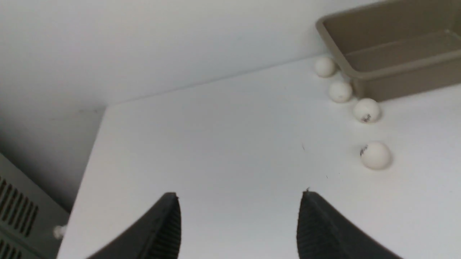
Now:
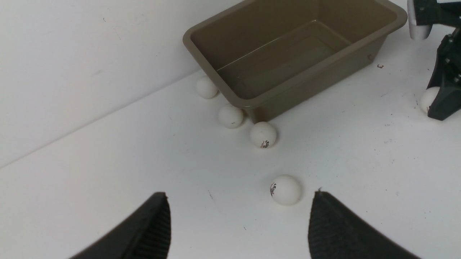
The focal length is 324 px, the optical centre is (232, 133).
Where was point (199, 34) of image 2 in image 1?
[331, 21]
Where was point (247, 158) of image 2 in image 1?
[346, 128]
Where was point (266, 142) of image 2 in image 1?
[368, 116]
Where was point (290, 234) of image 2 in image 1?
[369, 192]
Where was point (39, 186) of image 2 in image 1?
[175, 113]
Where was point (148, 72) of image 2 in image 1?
[278, 46]
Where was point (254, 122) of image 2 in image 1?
[361, 98]
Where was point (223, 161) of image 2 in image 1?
[323, 126]
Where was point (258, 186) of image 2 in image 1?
[349, 151]
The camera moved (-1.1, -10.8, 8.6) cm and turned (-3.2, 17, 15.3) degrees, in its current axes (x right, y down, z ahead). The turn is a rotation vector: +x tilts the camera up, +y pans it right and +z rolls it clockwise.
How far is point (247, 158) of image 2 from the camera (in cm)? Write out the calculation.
Match in image 1: (346, 128)
Lens distortion: small
With the camera's turn undone = (346, 128) rotated by (3.2, -17, -15.3) degrees = (239, 95)
Shift in y = 95 - 158 = -63 px
Pixels from centre = 95 - 133 = -38 px
Depth = (focal length * move down - pixels from centre * move ahead) / shift = (324 * (-10.8) - (-38) * 8.6) / (-63) = (-3499.2 - (-326.8)) / (-63) = -3172.4 / (-63) = 50.4 cm
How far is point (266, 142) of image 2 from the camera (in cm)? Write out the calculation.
Match in image 1: (368, 116)
Lens distortion: small
With the camera's turn undone = (368, 116) rotated by (3.2, -17, -15.3) degrees = (255, 79)
Shift in y = 79 - 142 = -63 px
Pixels from centre = 79 - 133 = -54 px
Depth = (focal length * move down - pixels from centre * move ahead) / shift = (324 * (-10.8) - (-54) * 8.6) / (-63) = (-3499.2 - (-464.4)) / (-63) = -3034.8 / (-63) = 48.2 cm
